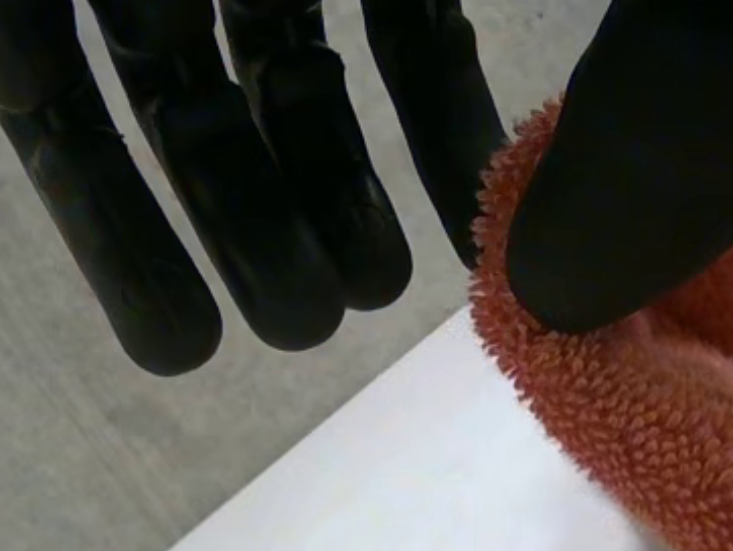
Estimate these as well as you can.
Camera-wise, the spot at (3,385) or the spot at (426,473), which is closer?
The spot at (426,473).

Could you estimate how far the spot at (513,414) is from the camera (millimeters)?
505 mm.

how far away is the spot at (156,487) from the camera in this shot
I need it in millimeters.
652 mm.

The spot at (347,375) from the spot at (156,487), distance (millimeters)?
201 mm.

How far back from the lens is the spot at (9,288) (millimeters)?
619 mm.

Work out how far the spot at (513,414) is from the spot at (9,288). I need it in millimeters.
396 mm.

distance from camera to the spot at (173,501) (millimeters)?
657 mm.

I'd like the distance from the camera to the spot at (347,375). I need it in millimeters.
749 mm.

